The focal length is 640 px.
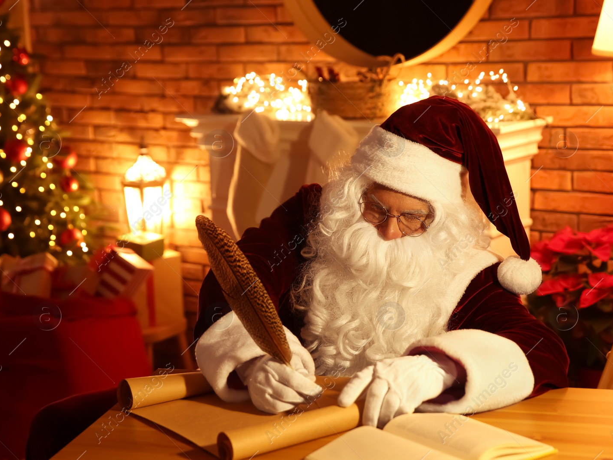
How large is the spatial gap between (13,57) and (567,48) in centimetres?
293

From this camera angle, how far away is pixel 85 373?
8.20 ft

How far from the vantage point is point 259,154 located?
298cm

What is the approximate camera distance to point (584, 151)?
2830 mm

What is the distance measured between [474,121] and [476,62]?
1.63 meters

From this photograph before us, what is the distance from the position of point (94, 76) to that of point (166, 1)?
29.0 inches

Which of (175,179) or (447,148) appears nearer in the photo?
(447,148)

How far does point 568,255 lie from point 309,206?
1271mm

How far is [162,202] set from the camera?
12.5ft

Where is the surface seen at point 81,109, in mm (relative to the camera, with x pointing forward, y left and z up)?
(4236, 1489, 797)

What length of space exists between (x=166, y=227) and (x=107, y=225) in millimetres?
508

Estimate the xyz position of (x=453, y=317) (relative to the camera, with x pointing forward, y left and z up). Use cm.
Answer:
(158, -36, -22)

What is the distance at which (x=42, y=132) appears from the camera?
12.4ft

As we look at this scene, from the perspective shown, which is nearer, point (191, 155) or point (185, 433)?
point (185, 433)

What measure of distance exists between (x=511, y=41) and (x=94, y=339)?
87.6 inches

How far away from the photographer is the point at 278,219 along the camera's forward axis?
1827mm

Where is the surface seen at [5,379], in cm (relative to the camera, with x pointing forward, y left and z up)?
(258, 121, -60)

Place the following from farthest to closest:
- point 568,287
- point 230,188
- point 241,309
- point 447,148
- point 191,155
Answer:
point 191,155, point 230,188, point 568,287, point 447,148, point 241,309

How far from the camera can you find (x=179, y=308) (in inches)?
144

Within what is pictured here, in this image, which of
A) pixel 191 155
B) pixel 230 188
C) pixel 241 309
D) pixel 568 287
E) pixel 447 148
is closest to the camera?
pixel 241 309

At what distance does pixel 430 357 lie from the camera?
123 centimetres

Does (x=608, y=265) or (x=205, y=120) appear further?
(x=205, y=120)

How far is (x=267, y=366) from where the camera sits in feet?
3.91
